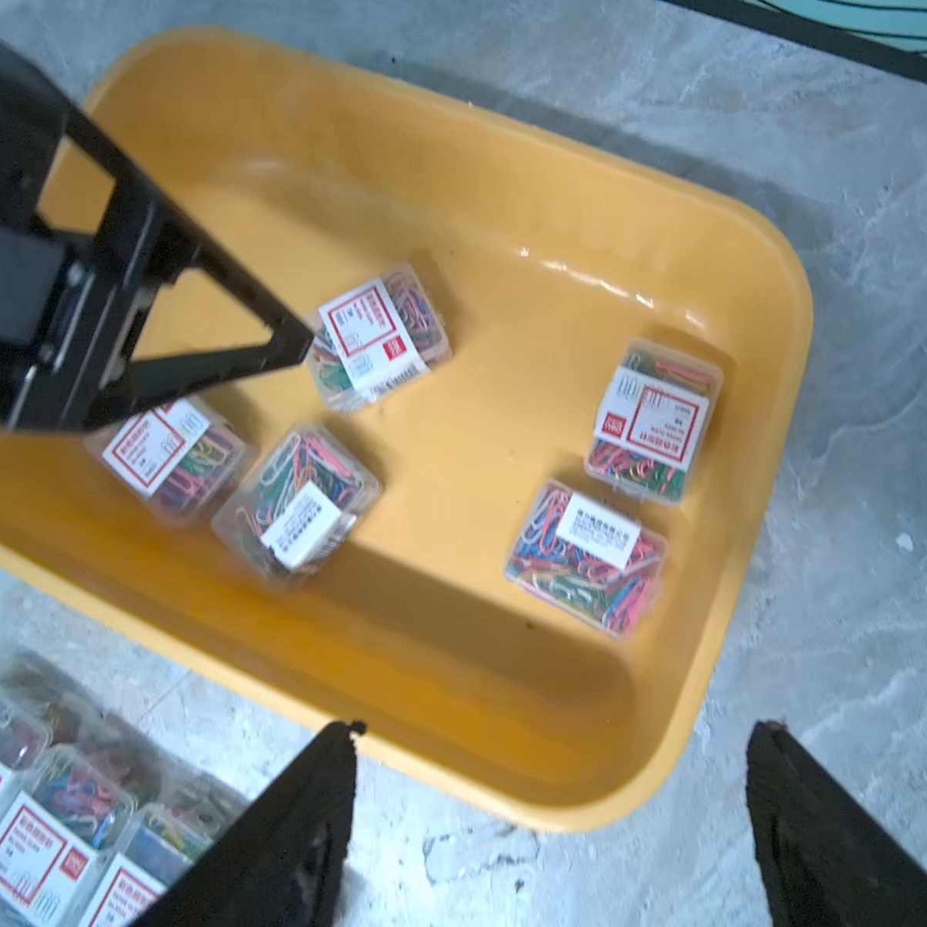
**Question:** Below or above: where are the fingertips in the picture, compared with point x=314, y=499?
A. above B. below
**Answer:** B

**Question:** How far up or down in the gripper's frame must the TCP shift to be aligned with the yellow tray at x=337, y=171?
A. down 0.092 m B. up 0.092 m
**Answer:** B

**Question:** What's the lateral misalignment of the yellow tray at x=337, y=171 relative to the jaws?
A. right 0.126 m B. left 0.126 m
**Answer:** B

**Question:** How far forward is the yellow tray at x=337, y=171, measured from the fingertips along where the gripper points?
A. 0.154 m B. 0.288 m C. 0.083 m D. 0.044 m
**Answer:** B

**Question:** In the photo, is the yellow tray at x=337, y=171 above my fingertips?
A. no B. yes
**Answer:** B

